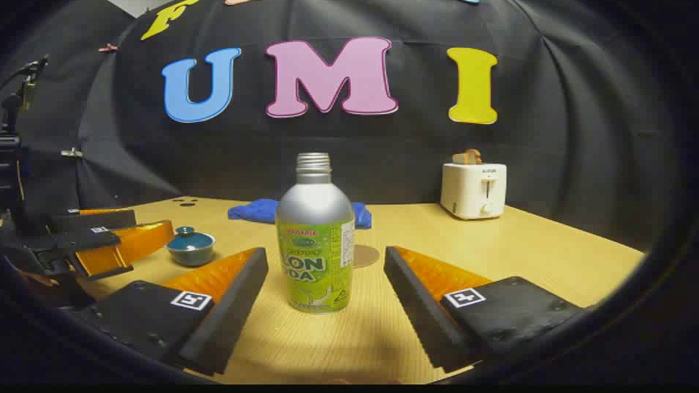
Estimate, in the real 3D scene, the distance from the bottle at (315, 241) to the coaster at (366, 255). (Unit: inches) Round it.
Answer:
~9 in
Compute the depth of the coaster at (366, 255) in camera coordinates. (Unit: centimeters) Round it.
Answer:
~35 cm
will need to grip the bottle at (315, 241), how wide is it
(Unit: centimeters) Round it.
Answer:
~6 cm
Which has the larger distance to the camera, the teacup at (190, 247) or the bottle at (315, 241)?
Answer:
the teacup
